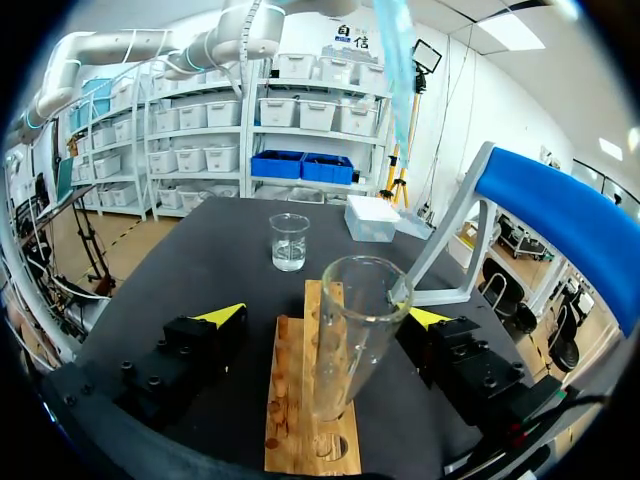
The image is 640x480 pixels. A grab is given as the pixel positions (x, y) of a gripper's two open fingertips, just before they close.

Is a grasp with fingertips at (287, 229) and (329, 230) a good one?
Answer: No

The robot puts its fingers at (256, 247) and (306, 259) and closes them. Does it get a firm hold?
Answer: No

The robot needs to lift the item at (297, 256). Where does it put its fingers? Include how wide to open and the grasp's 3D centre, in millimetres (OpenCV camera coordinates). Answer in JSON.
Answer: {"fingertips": [[263, 236], [314, 238]], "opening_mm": 86, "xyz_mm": [-59, 7, 354]}

